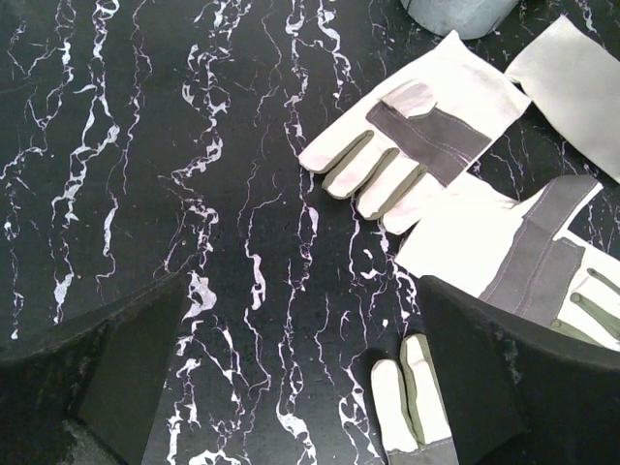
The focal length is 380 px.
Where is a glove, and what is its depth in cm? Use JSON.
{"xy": [417, 133], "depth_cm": 40.8}
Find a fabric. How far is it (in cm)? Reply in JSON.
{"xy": [569, 75], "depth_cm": 44.2}
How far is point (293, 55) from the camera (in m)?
0.436
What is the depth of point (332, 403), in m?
0.334
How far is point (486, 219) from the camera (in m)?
0.377
